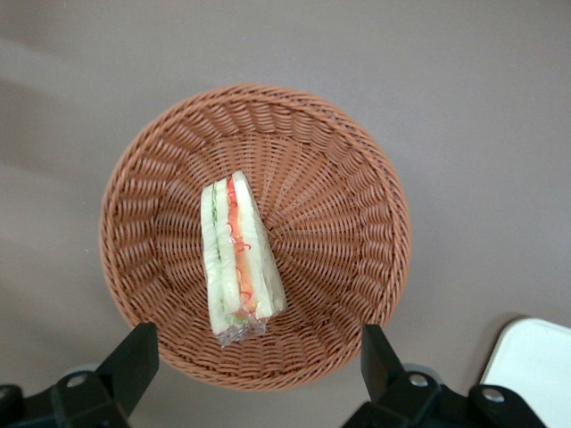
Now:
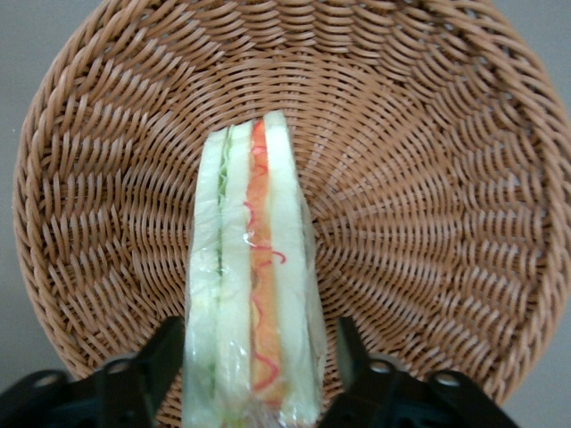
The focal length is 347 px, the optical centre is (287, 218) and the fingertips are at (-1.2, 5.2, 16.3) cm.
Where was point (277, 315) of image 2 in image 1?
[249, 272]
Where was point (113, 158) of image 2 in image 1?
[149, 210]
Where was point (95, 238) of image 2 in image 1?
[143, 259]
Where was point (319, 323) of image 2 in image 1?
[275, 279]
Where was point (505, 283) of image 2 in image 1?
[382, 246]
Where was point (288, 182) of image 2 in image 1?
[248, 209]
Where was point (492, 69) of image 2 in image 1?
[344, 136]
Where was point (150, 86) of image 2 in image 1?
[166, 166]
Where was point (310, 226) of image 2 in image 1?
[264, 230]
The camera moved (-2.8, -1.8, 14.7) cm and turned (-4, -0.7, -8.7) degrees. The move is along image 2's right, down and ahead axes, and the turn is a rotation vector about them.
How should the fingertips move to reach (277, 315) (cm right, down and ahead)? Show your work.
Match in image 1: (249, 272)
Lens distortion: small
Corrected for the turn = (249, 272) rotated by (4, 0.7, 8.7) degrees = (248, 241)
Disparity in y = 241 − 315 = -74 px
Pixels from centre = 241 − 218 = 23 px
Depth = (focal length × move down − pixels from centre × move ahead) / disparity = (347 × (-1.8) − 23 × 14.7) / (-74) = (-624.6 − 338.1) / (-74) = -962.7 / (-74) = 13.0 cm
Right of the camera = (x − centre x) × depth / focal length = (277 − 287) × 13.0 / 347 = -0.4 cm
Down from the camera = (y − centre y) × depth / focal length = (315 − 218) × 13.0 / 347 = 3.6 cm
From the fingertips = (right, down, depth) − fingertips = (-0.4, 3.6, 13.0) − (-1.2, 5.2, 16.3) = (0.8, -1.6, -3.3) cm
Between the fingers? no
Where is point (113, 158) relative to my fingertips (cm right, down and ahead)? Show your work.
Match in image 1: (149, 210)
Lens distortion: small
Corrected for the turn = (149, 210) rotated by (4, 0.7, 8.7) degrees = (158, 165)
Disparity in x = 158 − 113 = 45 px
Pixels from centre = 158 − 287 = -129 px
Depth = (focal length × move right − pixels from centre × move ahead) / disparity = (347 × (-2.8) − (-129) × 14.7) / 45 = (-971.6 − (-1896.3)) / 45 = 924.7 / 45 = 20.5 cm
Right of the camera = (x − centre x) × depth / focal length = (113 − 287) × 20.5 / 347 = -10.3 cm
Down from the camera = (y − centre y) × depth / focal length = (158 − 218) × 20.5 / 347 = -3.5 cm
From the fingertips = (right, down, depth) − fingertips = (-10.3, -3.5, 20.5) − (-1.2, 5.2, 16.3) = (-9.1, -8.7, 4.2) cm
Between the fingers? no
